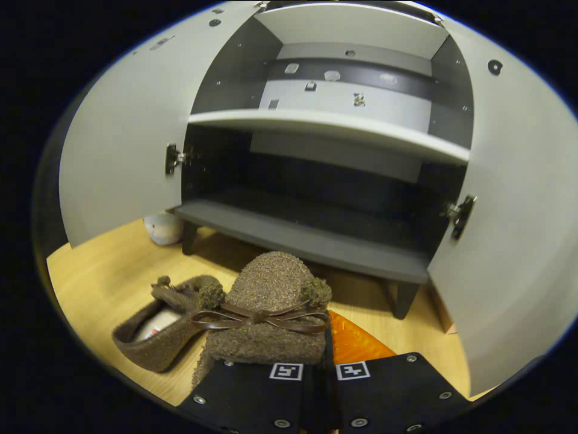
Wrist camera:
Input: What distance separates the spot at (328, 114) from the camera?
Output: 21.8 centimeters
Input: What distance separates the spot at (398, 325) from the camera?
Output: 23.2 centimeters
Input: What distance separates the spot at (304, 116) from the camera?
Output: 22.9 centimeters
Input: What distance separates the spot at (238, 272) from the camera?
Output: 35.4 centimeters
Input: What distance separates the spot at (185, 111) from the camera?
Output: 27.3 centimeters
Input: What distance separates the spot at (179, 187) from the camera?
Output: 33.3 centimeters
